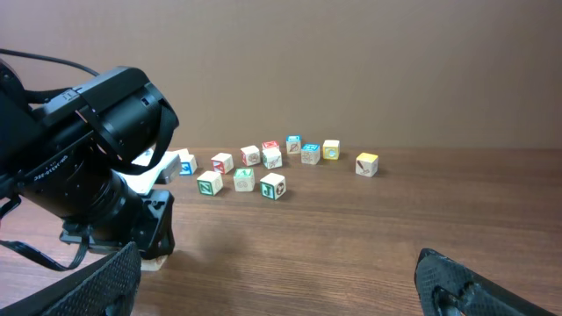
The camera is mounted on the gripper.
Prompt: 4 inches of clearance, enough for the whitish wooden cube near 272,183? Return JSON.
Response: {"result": true}

